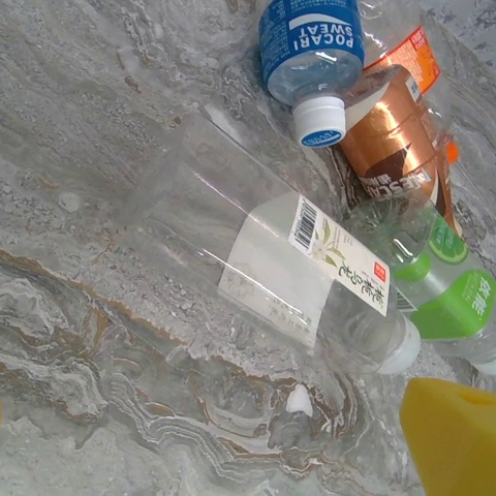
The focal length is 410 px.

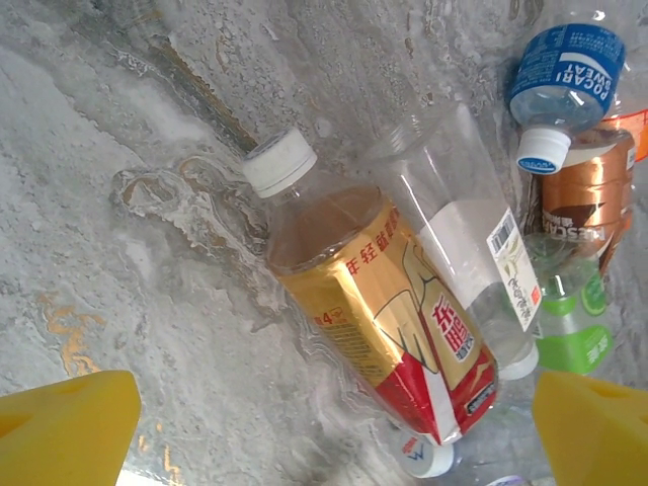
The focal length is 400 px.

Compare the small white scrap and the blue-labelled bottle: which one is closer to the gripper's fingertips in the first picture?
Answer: The small white scrap.
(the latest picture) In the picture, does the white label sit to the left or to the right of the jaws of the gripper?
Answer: Right.
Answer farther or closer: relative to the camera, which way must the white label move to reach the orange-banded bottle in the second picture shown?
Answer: Closer.
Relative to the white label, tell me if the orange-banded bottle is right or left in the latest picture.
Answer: Left.
